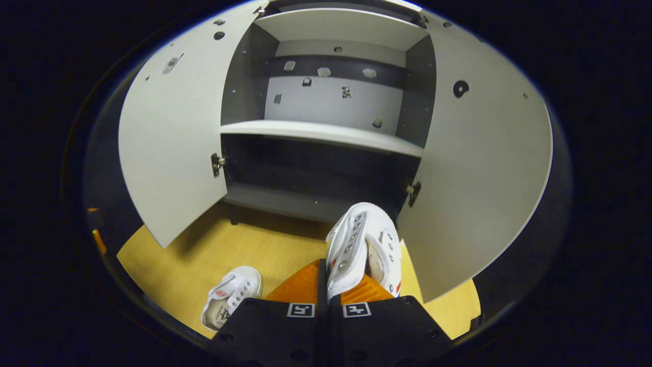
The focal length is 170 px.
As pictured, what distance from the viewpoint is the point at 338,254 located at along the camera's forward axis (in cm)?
11.8

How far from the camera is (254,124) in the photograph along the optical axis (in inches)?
14.19

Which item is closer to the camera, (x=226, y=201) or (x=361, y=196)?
(x=226, y=201)

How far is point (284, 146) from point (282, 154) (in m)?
0.04

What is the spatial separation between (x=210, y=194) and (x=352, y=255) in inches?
14.35

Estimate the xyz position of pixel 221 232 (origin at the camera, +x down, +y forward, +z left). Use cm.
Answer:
(15.9, 41.0, 32.9)

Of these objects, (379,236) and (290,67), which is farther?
(290,67)

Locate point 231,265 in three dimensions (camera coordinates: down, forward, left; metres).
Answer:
(0.226, 0.318, 0.245)

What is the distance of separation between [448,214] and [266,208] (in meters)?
0.37

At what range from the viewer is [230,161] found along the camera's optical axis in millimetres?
386

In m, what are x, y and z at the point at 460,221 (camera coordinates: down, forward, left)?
(0.052, 0.157, -0.178)

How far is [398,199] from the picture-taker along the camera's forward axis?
392mm

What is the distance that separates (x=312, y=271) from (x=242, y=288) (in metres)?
0.23

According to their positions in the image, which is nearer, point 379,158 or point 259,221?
point 259,221

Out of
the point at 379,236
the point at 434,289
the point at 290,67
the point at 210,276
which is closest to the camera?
the point at 379,236

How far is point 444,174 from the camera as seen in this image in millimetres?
208

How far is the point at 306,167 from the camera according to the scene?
61.2 centimetres

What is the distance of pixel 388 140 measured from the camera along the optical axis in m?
0.33

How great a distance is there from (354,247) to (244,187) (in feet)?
1.35

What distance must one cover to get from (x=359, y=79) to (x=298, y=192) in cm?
48.3

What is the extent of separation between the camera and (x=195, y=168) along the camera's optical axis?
254 millimetres

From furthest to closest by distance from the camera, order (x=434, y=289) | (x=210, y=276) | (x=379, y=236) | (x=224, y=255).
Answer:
(x=224, y=255), (x=210, y=276), (x=434, y=289), (x=379, y=236)

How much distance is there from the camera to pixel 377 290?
0.266 ft
